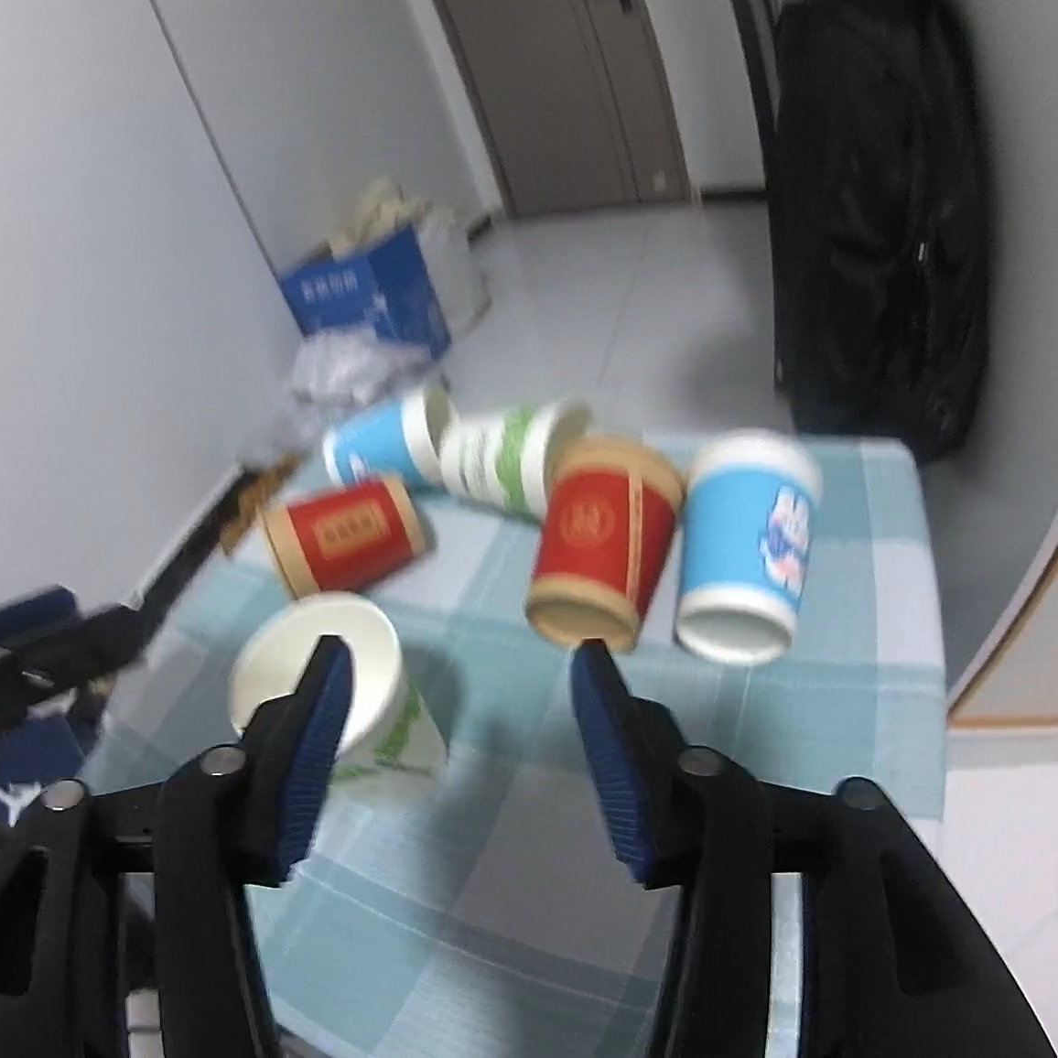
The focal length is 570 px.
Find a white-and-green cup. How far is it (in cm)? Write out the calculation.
Position in the image: (498, 460)
Edge pixels: (493, 507), (524, 405)
Apparent span = √((524 - 493)² + (507 - 405)²) = 107 px
Actual span ≈ 6.3 cm
Distance from the camera = focal length · actual span / apparent span = 570 · 6.3 / 107 = 33.6 cm
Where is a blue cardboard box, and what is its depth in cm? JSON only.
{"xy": [382, 287], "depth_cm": 129.2}
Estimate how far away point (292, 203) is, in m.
1.386
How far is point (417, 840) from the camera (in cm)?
21.7
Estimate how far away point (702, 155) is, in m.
1.911
